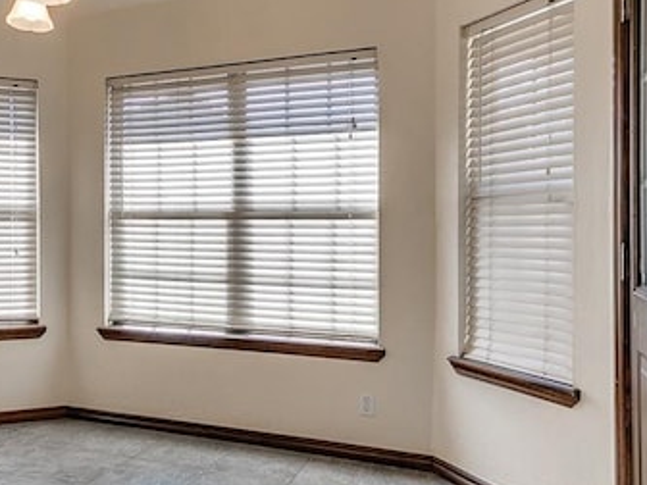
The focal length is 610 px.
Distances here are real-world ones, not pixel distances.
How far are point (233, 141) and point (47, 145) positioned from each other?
47.6 inches

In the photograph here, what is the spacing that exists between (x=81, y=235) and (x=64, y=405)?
1084 mm

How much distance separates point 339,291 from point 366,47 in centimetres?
129

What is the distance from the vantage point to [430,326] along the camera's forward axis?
10.4 ft

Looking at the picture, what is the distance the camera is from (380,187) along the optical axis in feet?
10.4

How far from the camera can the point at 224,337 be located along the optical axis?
11.4ft

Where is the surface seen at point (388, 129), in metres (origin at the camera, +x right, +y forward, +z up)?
(0.31, 3.15, 0.58)

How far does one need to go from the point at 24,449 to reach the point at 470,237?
2.57 metres

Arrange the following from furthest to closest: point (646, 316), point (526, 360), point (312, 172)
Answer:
point (312, 172) > point (526, 360) > point (646, 316)

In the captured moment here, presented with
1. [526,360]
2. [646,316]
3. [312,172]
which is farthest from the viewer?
[312,172]

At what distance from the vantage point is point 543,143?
2.62m

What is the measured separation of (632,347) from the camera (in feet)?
7.05

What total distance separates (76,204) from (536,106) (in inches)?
104

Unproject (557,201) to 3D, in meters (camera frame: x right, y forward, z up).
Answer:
(0.90, 2.58, 0.17)

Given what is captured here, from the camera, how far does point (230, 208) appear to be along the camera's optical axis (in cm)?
346

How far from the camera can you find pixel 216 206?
3483 millimetres

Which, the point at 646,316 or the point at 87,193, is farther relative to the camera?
the point at 87,193

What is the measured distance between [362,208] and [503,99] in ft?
2.85

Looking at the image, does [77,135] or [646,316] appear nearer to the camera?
[646,316]

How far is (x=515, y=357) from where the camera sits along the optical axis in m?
2.79

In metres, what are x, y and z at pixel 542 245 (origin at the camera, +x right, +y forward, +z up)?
(0.87, 2.66, 0.00)

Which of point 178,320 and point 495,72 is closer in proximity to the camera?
point 495,72

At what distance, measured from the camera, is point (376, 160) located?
3206 mm
